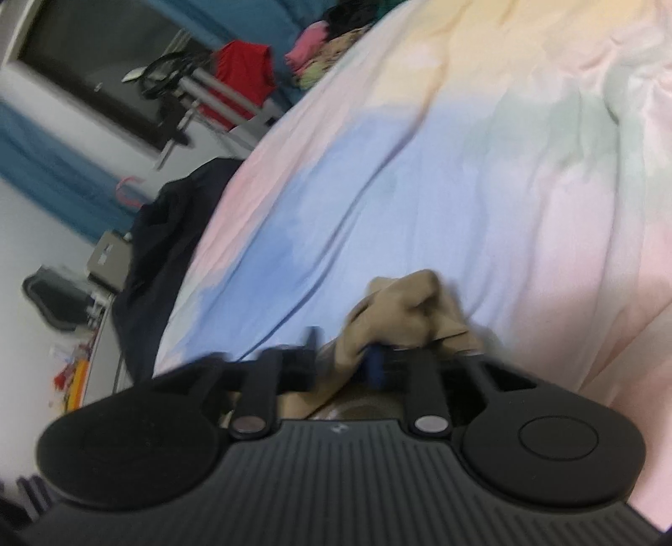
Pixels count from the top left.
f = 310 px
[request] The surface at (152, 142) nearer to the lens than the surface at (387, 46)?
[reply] no
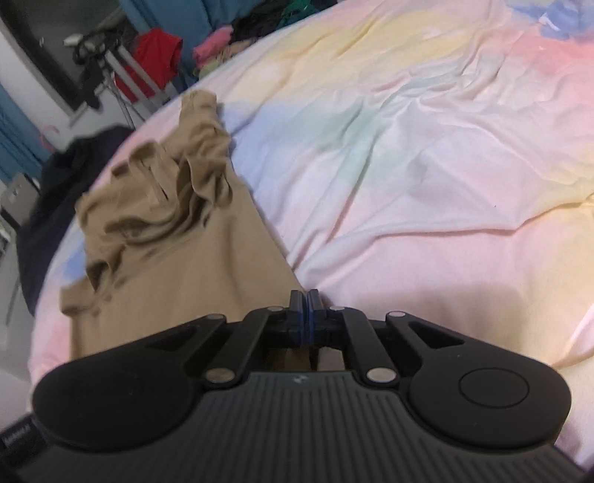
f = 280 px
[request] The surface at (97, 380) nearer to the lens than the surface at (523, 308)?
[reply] yes
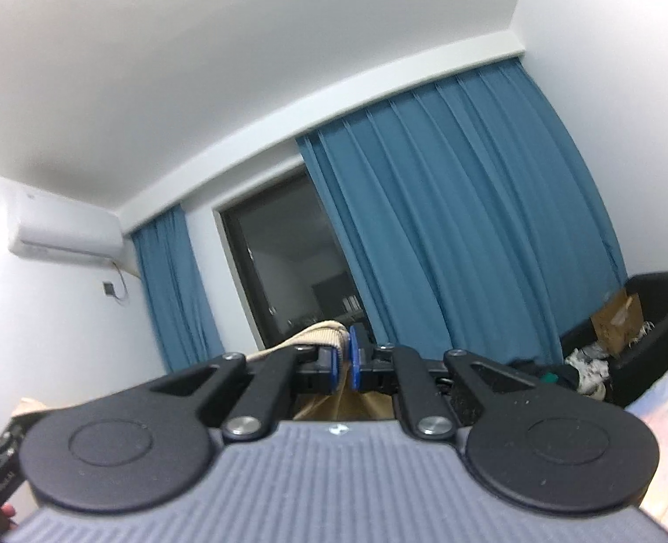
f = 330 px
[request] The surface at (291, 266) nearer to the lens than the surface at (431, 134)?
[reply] no
